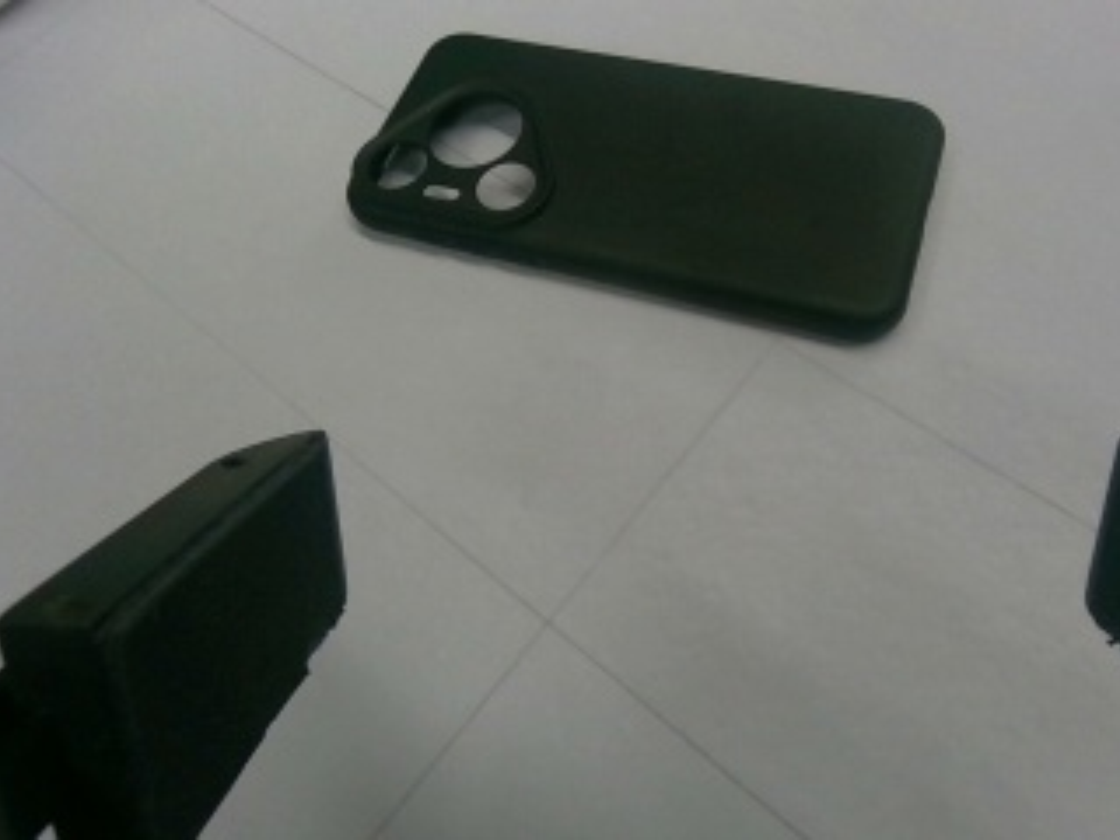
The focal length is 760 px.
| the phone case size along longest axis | 6.4 inches |
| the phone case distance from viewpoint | 8.3 inches |
